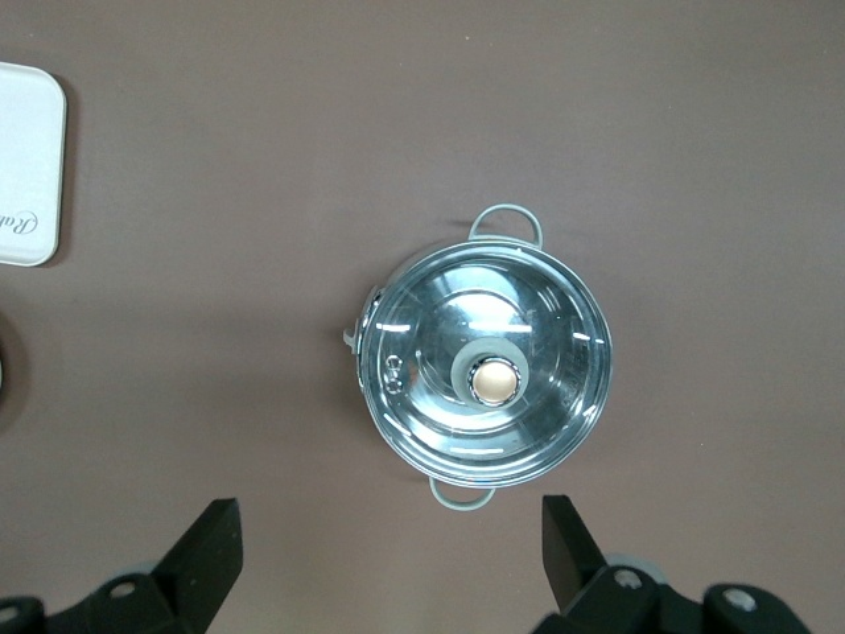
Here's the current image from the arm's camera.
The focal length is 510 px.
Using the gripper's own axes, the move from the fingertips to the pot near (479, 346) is 0.060 meters right, 0.004 meters up and 0.278 meters forward.
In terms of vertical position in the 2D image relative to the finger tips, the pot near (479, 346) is further up.
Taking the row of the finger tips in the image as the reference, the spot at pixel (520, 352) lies above it.
